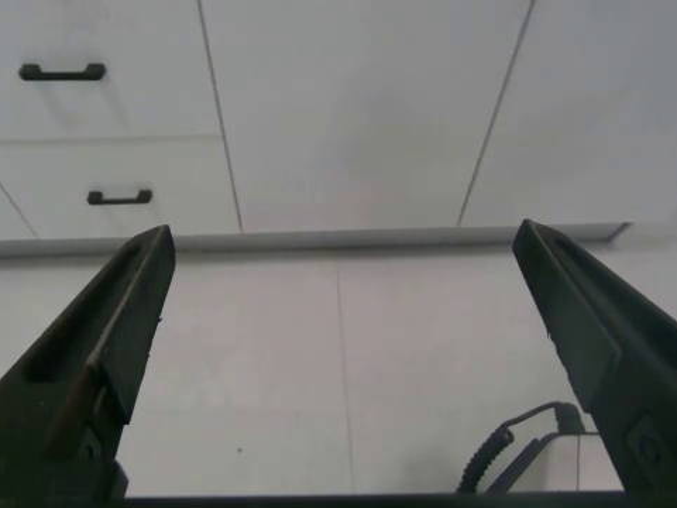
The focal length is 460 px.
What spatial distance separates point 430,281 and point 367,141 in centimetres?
35.4

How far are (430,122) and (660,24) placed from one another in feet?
1.029

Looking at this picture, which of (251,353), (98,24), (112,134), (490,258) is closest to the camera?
(98,24)

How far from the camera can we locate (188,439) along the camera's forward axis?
0.712 meters

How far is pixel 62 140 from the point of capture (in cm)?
65.9

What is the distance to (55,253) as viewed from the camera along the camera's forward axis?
35.84 inches

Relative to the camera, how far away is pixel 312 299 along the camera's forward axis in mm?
897

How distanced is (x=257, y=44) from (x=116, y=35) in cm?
17.3

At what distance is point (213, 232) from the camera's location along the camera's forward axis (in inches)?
32.83

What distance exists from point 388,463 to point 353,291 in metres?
0.327

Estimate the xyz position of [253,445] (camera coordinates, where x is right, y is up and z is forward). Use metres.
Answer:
(-0.136, -0.301, 0.714)

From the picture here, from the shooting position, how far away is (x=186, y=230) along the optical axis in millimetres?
825

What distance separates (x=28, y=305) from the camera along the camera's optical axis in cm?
84.0

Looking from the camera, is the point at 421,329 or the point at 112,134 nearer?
the point at 112,134

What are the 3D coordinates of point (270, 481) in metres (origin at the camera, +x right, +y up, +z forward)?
(-0.104, -0.343, 0.683)

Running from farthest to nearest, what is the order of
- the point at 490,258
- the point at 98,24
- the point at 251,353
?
1. the point at 490,258
2. the point at 251,353
3. the point at 98,24

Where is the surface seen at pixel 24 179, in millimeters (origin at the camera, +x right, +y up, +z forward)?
(-503, 118, 707)

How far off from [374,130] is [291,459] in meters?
0.519

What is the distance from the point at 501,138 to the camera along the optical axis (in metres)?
0.748

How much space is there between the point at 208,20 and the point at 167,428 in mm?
598

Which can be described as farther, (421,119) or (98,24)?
(421,119)

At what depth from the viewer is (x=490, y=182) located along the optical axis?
81.9 cm

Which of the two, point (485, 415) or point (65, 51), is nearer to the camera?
point (65, 51)
